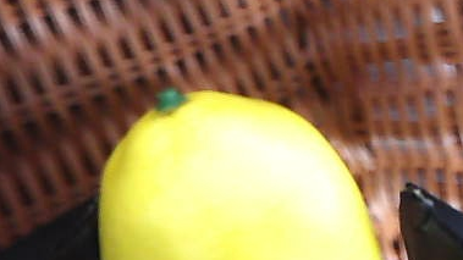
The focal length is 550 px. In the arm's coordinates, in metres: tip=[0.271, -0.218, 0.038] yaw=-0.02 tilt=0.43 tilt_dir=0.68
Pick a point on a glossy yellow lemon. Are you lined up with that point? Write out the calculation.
Glossy yellow lemon: pixel (240, 250)
Where the gripper would land: (260, 204)
Error right in the picture ~ -0.015 m
Error up in the picture ~ 0.002 m
Picture right, in the arm's axes = (cos(yaw), sin(yaw)) = (cos(-0.02), sin(-0.02)) = (1.000, -0.020)
Picture up, in the arm's axes = (-sin(yaw), cos(yaw)) = (0.020, 1.000)
Move = error right * picture right + error up * picture up = -0.015 * (1.000, -0.020) + 0.002 * (0.020, 1.000) = (-0.015, 0.002) m
Target = tip + move = (0.271, -0.218) + (-0.015, 0.002) = (0.256, -0.216) m
Length of the move = sqrt((-0.015)**2 + 0.002**2) = 0.015 m
Lined up (within 0.02 m)? 0.015 < 0.02, so yes
